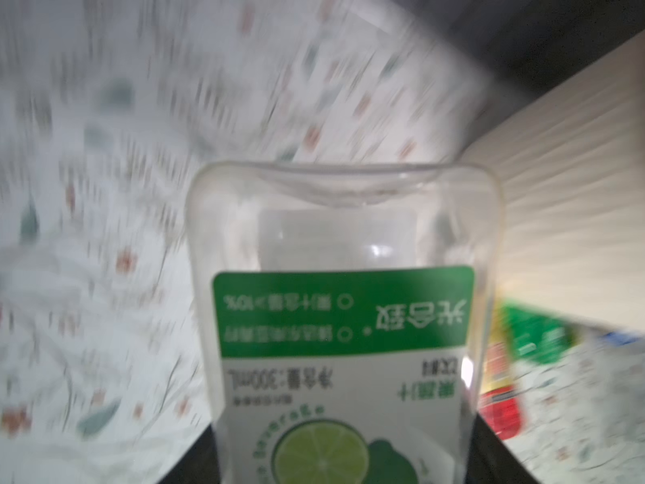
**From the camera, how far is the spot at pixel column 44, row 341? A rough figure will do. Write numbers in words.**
Nine inches.

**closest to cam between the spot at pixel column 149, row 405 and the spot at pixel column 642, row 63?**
The spot at pixel column 642, row 63.

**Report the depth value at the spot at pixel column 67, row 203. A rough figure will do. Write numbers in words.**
Nine inches.

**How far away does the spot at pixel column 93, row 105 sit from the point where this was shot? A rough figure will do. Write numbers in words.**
Ten inches.

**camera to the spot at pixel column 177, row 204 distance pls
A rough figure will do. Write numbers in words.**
Ten inches.

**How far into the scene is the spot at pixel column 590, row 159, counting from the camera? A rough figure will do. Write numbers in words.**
Seven inches.

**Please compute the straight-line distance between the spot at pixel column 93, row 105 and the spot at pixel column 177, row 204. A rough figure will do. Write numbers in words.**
Four inches.

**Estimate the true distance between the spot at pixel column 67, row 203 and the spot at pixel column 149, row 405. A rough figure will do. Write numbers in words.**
Seven inches.

